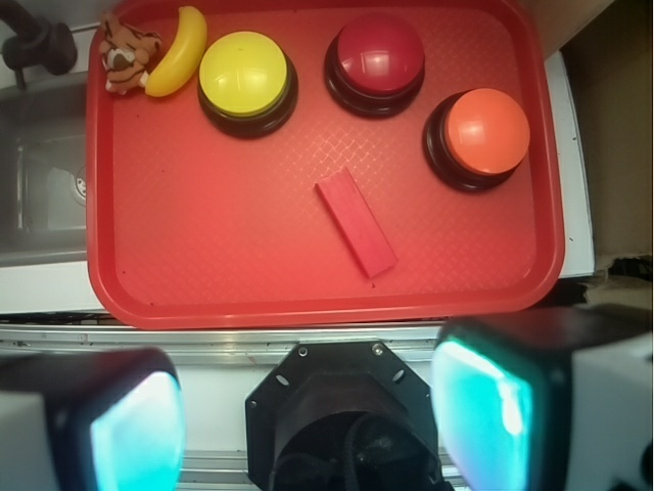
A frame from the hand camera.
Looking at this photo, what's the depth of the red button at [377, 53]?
26.1 cm

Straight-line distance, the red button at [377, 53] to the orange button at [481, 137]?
10.6 cm

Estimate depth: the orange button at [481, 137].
25.8 cm

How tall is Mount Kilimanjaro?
About 5,895 metres.

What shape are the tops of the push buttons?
They are round and domed.

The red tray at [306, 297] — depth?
28.8 cm

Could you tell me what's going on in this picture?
A robot's gripper is above a red tray that holds yellow, red and orange push buttons, a red block, a toy banana and a small striped animal toy. Part of a grey sink with a dark tap shows on the left. The gripper's fingers glow blue-green at the bottom of the view.

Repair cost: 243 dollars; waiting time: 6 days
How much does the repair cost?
The repair costs 243 dollars.

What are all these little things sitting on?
A red plastic tray.

